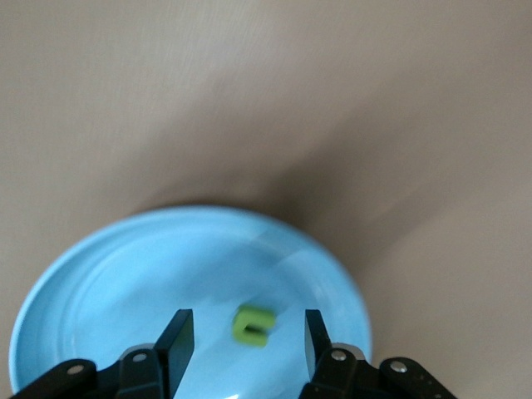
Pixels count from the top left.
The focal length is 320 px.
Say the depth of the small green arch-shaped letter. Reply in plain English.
I'd estimate 195 mm.
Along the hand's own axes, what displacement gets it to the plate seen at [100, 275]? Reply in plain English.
To get to the plate: 83 mm left, 21 mm up and 15 mm forward.
